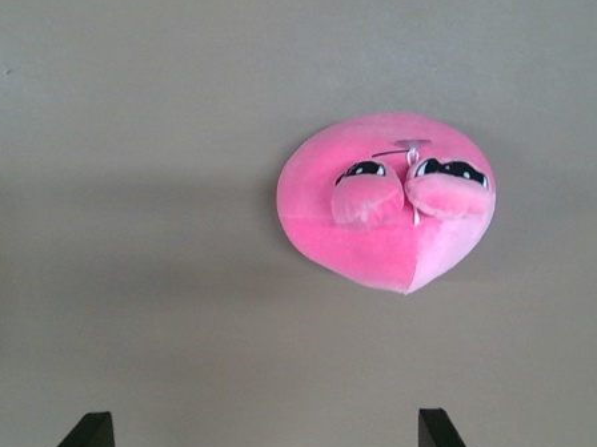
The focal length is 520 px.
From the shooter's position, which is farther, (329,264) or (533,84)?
(533,84)

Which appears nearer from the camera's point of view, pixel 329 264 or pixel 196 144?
pixel 329 264

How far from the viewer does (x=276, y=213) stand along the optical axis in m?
0.533

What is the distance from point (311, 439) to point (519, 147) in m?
0.388

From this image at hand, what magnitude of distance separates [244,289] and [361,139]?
0.226m

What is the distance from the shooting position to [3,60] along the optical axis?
51.7 cm

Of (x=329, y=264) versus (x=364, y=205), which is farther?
(x=329, y=264)

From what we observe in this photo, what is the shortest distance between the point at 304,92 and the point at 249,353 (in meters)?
0.284

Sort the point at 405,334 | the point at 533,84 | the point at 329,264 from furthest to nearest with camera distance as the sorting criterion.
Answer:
the point at 405,334 → the point at 533,84 → the point at 329,264

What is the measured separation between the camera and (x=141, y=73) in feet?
1.681

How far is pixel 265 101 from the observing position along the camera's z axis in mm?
510

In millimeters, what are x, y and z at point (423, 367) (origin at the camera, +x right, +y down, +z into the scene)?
(135, 157, 556)

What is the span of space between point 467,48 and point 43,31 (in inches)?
16.25

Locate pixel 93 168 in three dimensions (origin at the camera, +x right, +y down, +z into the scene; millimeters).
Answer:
(-211, -57, 534)

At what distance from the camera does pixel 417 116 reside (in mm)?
461

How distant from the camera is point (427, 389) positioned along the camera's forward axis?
56.1cm

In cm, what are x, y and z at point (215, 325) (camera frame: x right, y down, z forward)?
(-9.1, 11.1, 56.1)

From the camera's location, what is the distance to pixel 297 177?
16.78 inches

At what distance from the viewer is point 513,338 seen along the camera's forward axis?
543mm

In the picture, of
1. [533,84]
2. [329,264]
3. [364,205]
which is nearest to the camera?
[364,205]

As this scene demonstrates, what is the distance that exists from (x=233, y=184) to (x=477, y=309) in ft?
0.939

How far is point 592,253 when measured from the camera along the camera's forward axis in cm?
52.0

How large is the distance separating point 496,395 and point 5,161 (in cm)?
58.1
